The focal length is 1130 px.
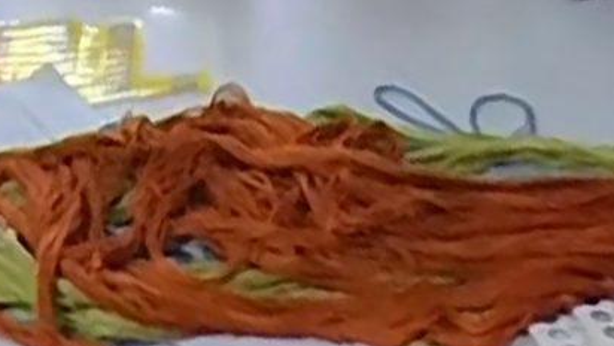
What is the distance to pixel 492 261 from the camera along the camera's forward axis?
604 millimetres

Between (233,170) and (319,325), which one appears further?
(233,170)

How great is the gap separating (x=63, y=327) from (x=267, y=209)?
0.418 ft

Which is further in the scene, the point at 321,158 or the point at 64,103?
the point at 64,103

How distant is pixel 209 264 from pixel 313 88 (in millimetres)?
609

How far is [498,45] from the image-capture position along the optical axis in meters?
1.068

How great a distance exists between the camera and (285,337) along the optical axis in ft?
1.935

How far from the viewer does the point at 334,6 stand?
3.723ft

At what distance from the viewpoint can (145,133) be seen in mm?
690

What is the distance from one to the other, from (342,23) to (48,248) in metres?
0.596

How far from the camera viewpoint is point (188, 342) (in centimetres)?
59.1

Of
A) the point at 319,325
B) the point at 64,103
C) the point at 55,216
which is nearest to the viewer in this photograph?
the point at 319,325

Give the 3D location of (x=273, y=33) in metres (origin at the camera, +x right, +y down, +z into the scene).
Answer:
(-0.034, -0.142, 1.144)

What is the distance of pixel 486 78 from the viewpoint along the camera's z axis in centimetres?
112.1

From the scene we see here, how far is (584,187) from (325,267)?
15.8 centimetres

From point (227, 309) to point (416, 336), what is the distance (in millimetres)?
101

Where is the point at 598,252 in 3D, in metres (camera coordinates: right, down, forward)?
(0.156, 0.043, 0.604)

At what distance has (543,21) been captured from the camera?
0.995 m

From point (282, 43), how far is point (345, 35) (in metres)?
0.072

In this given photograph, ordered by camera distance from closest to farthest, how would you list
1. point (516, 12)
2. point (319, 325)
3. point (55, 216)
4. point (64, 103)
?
point (319, 325) < point (55, 216) < point (64, 103) < point (516, 12)

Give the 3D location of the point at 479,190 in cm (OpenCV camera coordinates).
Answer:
(9.9, 1.0, 64.9)

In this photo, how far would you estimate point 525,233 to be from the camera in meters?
0.614

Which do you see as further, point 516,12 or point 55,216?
point 516,12
